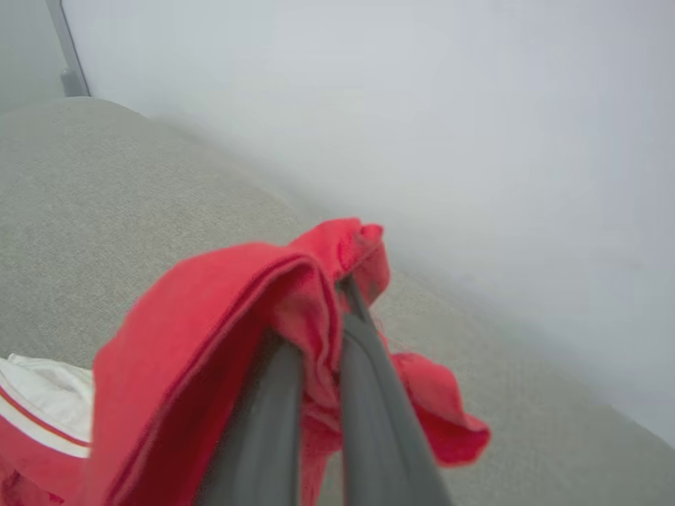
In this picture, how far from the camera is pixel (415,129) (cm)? Roughly 49.5 centimetres.
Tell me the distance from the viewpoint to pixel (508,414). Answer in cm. Roughly 34.2 centimetres.
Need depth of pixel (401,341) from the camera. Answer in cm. Roughly 36.6 centimetres.
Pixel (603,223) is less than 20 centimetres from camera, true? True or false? False.
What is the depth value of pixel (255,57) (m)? Roughly 0.570 metres.
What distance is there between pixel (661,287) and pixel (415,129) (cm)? Roughly 37.2 centimetres.
